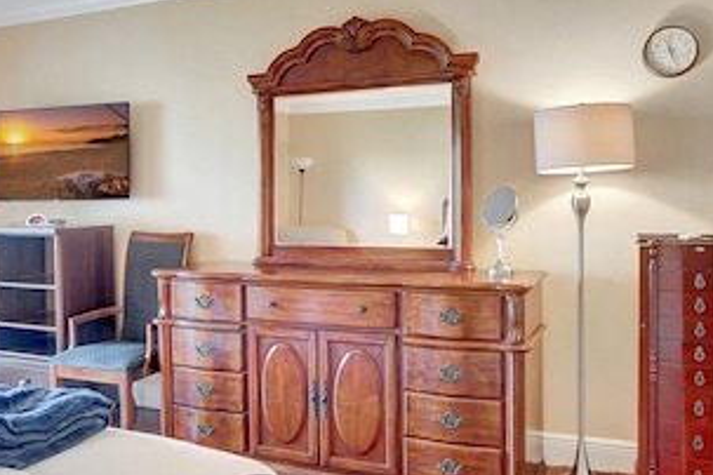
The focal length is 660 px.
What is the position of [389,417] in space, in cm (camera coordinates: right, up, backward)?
(14, -77, -291)

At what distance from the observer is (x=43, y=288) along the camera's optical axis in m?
3.83

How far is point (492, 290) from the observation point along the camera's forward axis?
2682mm

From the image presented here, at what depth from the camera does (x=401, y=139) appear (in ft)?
10.8

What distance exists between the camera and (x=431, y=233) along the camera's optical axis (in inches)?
128

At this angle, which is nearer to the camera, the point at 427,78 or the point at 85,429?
the point at 85,429

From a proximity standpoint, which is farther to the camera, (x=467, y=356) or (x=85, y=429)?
(x=467, y=356)

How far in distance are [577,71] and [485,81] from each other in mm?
427

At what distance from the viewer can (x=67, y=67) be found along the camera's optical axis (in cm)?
419

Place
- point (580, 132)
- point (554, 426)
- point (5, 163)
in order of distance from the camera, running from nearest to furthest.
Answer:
point (580, 132) → point (554, 426) → point (5, 163)

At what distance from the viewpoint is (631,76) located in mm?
2925

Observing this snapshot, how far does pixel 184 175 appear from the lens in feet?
12.8

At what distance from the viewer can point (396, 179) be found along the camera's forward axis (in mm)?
3291

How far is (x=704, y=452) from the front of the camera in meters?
2.68

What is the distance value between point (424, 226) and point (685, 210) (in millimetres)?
1179

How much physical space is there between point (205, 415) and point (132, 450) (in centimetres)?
179

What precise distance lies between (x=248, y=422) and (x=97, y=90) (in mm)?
2292

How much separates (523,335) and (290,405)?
44.1 inches

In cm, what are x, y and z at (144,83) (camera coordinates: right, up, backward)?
(-128, 94, -396)

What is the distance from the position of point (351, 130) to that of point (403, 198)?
0.45 m

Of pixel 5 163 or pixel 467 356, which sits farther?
pixel 5 163

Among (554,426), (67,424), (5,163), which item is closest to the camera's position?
(67,424)

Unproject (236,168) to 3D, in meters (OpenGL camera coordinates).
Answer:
(-0.68, 0.40, -3.74)
